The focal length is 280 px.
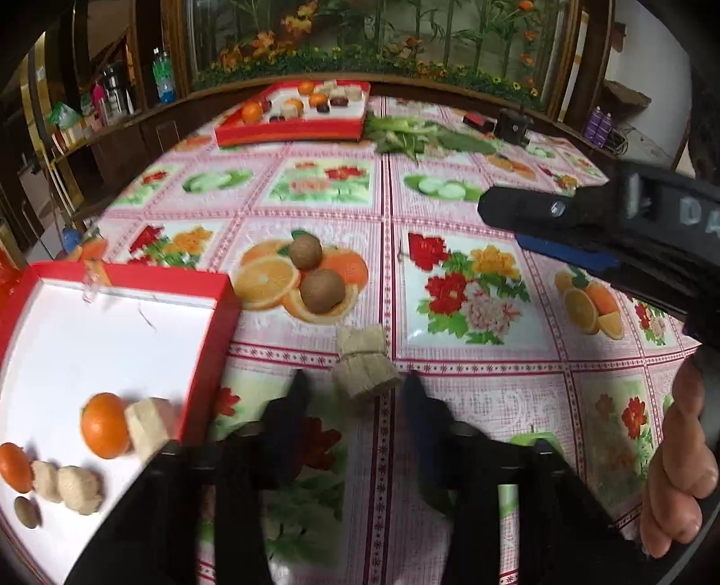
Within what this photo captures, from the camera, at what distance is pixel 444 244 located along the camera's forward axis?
7.86 inches

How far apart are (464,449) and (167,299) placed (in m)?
0.17

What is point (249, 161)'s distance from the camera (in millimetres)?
276

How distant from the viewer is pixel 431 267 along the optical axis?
0.605ft

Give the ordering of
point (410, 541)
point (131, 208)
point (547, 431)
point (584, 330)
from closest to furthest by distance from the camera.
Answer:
point (410, 541), point (547, 431), point (584, 330), point (131, 208)

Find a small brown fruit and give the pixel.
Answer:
(27, 511)

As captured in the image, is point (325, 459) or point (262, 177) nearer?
point (325, 459)

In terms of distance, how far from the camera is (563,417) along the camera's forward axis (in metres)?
0.12

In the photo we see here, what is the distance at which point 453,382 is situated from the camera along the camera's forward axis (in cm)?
13.7

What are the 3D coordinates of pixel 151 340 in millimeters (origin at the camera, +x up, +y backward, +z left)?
(-21, -131, 121)

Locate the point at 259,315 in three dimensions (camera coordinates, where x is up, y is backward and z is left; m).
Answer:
(-0.006, -0.156, 0.057)

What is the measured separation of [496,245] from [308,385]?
7.22 inches

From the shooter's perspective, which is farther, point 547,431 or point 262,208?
point 262,208

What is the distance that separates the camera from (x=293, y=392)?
10.2 centimetres

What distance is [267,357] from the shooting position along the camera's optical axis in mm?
140

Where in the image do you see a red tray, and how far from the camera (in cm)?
(212,360), 11.6 cm

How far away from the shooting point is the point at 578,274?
0.20 m

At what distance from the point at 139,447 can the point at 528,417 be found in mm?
191

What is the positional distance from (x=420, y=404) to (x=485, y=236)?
0.17 meters
